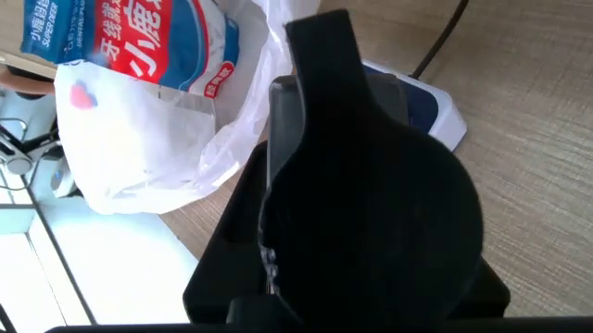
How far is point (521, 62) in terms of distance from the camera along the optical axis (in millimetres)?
175

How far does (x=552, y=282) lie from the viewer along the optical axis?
150 millimetres

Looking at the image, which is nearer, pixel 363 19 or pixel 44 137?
pixel 363 19

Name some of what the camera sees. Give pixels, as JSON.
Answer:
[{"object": "dark box", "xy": [389, 96]}, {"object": "scanner", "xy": [422, 105]}]

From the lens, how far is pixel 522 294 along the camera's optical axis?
0.509 ft

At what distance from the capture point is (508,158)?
0.170 m

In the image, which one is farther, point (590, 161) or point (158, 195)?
point (158, 195)

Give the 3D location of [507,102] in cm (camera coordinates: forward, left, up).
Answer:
(17.5, -12.4, 3.6)

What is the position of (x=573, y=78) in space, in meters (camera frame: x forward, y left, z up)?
(0.161, -0.149, 0.046)

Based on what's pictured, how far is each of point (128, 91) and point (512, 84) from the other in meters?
0.337

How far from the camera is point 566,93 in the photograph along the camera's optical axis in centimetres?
16.2

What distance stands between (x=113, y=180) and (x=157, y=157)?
0.046 meters

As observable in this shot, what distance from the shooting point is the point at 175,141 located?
31.3cm

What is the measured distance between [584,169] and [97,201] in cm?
35.2

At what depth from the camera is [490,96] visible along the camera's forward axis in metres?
0.180

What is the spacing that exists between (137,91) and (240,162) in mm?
153

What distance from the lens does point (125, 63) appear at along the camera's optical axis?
0.241 metres
